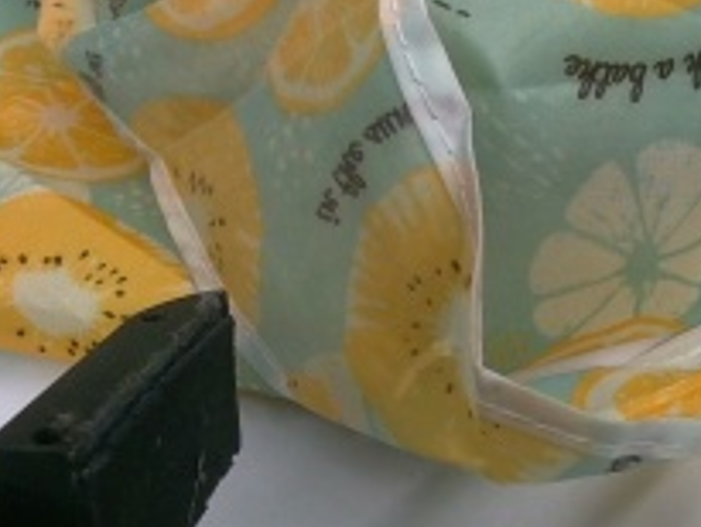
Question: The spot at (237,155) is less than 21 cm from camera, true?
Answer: Yes

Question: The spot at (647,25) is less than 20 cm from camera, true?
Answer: Yes

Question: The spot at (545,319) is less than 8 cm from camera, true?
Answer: No

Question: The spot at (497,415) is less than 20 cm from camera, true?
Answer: Yes

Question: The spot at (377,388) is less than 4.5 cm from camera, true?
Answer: No

